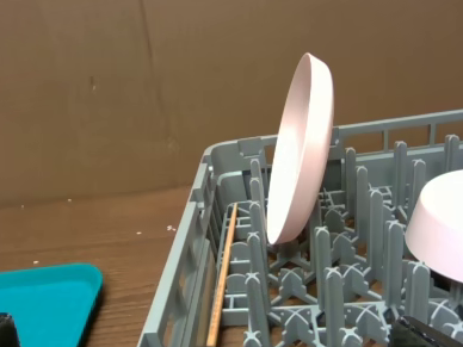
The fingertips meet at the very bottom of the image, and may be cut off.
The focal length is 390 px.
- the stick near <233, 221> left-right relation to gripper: Right.
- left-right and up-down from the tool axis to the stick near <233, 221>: Right: 0.036 m; down: 0.155 m.
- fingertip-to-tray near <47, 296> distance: 0.400 m.
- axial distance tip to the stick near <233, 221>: 0.344 m.
